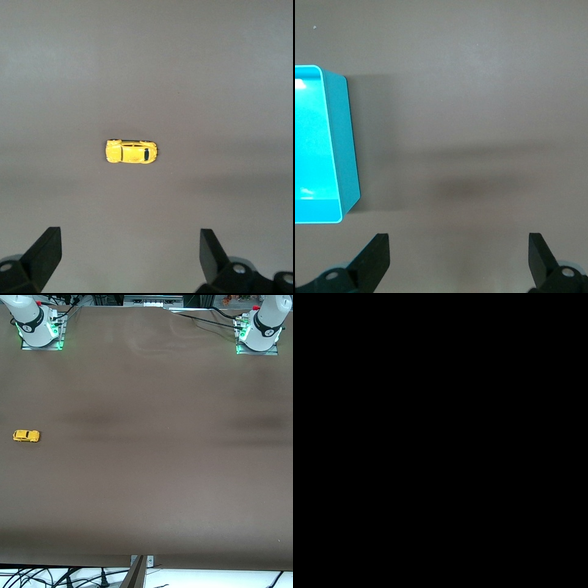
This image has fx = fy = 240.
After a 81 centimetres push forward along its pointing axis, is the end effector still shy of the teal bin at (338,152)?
no
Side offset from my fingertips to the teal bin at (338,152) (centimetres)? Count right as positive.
-27.3
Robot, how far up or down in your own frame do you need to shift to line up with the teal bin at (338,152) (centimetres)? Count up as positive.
2.6
